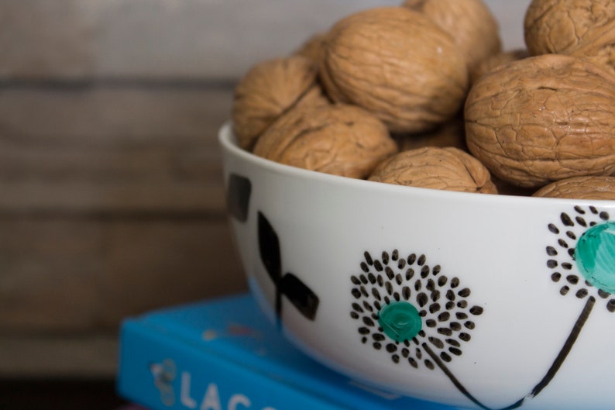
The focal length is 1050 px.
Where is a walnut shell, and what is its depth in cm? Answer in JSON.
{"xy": [395, 67], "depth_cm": 28.5}
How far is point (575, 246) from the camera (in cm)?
22.1
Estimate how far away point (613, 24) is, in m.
0.268
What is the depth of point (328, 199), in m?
0.240
